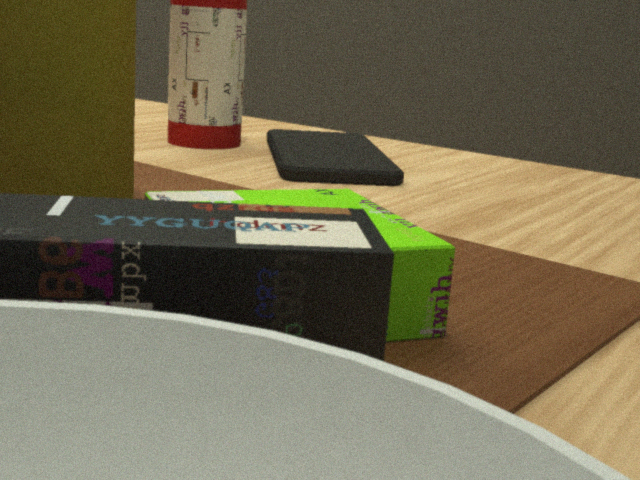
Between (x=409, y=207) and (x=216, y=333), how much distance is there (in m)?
0.289

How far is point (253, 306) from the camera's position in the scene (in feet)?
0.589

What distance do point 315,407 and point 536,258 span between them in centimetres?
22.6

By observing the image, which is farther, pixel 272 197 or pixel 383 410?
pixel 272 197

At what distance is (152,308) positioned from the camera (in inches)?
6.98

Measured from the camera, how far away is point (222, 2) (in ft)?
1.714

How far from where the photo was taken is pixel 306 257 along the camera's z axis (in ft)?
0.584

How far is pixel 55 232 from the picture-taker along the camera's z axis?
0.175 meters

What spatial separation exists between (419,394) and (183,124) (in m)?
0.437

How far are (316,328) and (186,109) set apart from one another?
0.379m

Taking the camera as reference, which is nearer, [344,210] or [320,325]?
[320,325]

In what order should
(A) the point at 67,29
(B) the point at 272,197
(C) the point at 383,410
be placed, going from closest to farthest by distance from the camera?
(C) the point at 383,410, (B) the point at 272,197, (A) the point at 67,29

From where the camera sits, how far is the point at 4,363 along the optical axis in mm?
144

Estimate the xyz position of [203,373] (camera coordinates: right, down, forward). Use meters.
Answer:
(-0.019, 0.022, 0.142)

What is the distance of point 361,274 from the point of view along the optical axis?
180mm

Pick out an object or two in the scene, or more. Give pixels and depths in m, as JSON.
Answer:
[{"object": "phone", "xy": [331, 158], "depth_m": 0.495}]

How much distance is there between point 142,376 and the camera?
14.3 centimetres

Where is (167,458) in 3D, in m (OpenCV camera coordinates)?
(-0.024, 0.034, 0.136)
